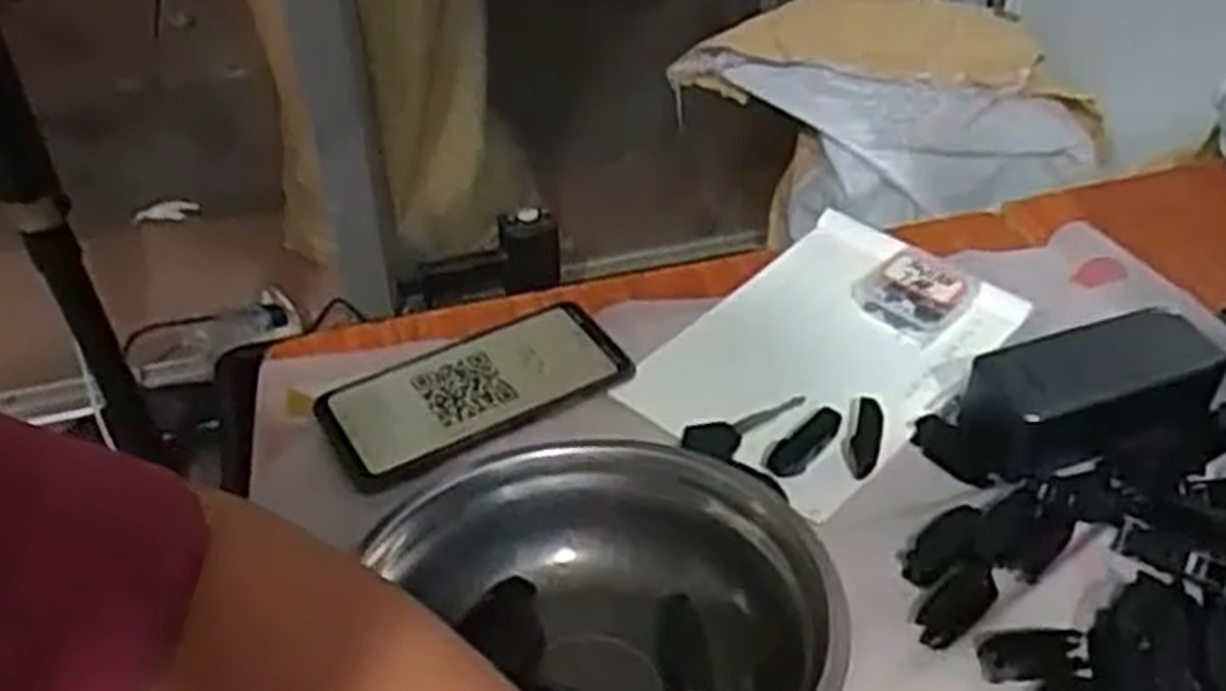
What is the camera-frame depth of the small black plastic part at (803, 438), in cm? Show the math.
Edges: (834, 409), (773, 474)
Physical size parallel to the image plane ≈ 4.8 cm
Size in pixels = √((834 − 773)² + (474 − 409)²) = 89 px
Focal length ≈ 1100 px
Distance from the camera = focal length × physical size / size in pixels = 1100 × 4.8 / 89 = 59.3 cm
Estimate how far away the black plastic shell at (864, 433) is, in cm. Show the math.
Edges: (871, 397), (856, 479)
Physical size parallel to the image plane ≈ 4.4 cm
Size in pixels = √((871 − 856)² + (479 − 397)²) = 83 px
Distance from the camera = focal length × physical size / size in pixels = 1100 × 4.4 / 83 = 58.3 cm
